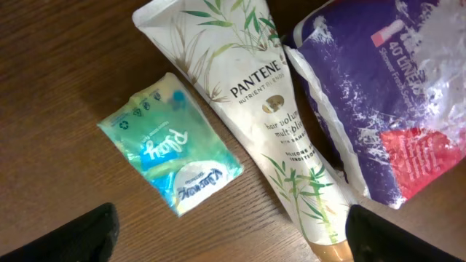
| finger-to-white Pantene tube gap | 9.6 cm. |
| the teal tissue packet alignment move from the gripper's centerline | 4.0 cm left / 1.6 cm up. |
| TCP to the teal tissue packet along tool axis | 4.8 cm. |
